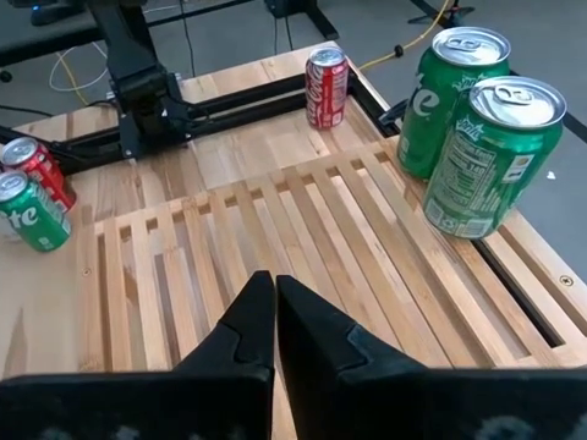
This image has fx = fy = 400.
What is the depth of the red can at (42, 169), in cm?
58.6
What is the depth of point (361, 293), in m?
0.323
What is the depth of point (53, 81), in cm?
250.8
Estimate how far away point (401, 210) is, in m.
0.364
